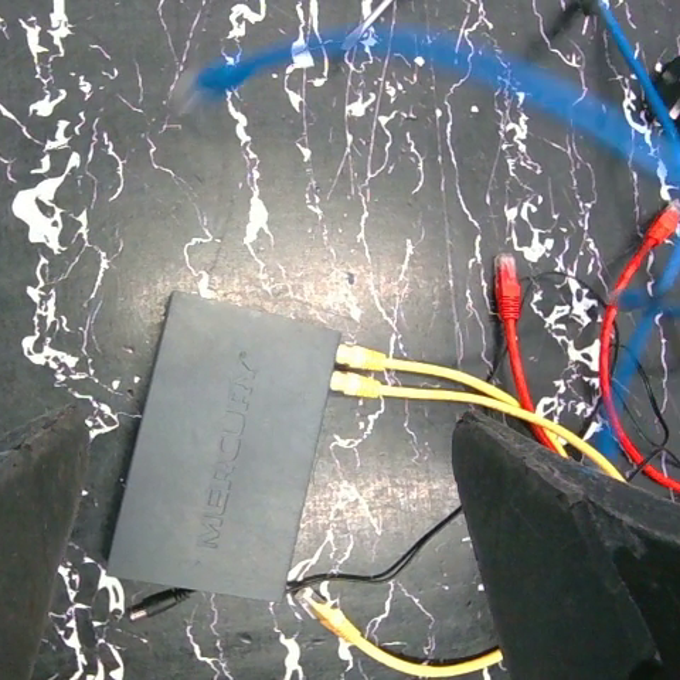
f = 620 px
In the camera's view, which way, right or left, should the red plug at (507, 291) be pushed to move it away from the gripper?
right
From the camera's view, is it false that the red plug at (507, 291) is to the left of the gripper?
yes
